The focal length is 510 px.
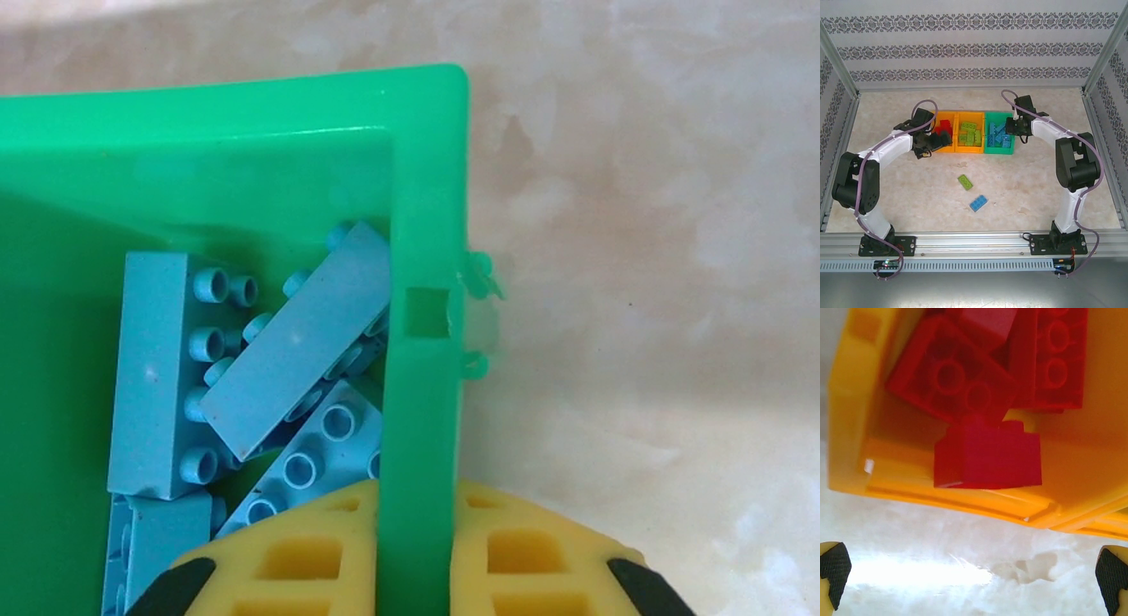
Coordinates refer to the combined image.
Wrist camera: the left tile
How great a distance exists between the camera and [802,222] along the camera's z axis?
0.13 meters

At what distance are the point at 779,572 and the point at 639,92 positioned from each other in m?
0.13

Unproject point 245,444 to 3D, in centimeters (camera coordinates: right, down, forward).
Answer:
(-3.9, 3.0, 11.8)

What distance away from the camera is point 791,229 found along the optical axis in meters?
0.13

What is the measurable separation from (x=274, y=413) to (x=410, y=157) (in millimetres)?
71

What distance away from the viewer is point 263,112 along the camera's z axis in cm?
8.0

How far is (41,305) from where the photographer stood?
125 millimetres

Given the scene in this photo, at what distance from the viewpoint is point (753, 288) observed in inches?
5.06

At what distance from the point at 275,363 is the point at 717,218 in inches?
4.68

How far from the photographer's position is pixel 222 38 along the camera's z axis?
0.17 metres

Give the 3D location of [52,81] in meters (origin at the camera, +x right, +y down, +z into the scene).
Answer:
(-0.134, -0.087, 0.187)

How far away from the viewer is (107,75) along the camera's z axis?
18.1cm

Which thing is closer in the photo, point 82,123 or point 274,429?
point 82,123

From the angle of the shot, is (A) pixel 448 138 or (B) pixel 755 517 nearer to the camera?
(A) pixel 448 138

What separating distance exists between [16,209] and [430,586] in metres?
0.12

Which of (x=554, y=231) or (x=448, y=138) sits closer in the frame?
(x=448, y=138)

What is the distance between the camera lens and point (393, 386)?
0.228 ft

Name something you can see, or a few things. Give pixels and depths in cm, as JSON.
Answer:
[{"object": "green bin", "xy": [429, 193], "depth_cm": 7.2}]
